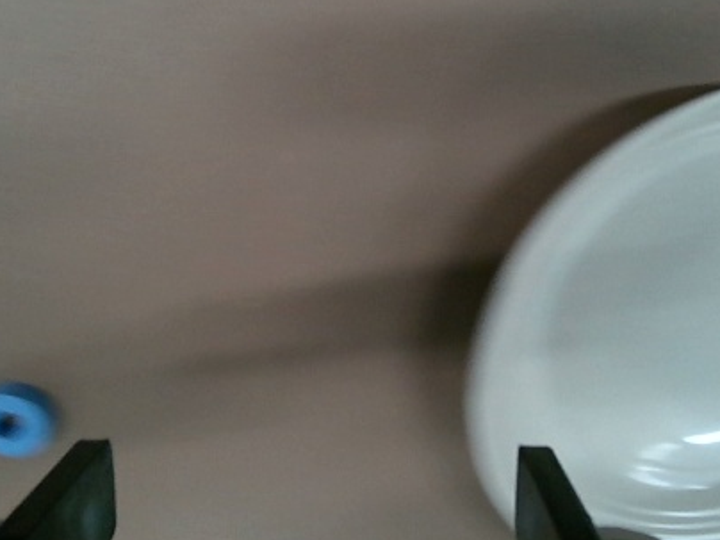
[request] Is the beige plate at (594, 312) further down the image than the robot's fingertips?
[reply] no
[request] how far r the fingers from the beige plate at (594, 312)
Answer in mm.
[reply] 117
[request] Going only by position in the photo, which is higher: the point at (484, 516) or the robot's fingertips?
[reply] the robot's fingertips
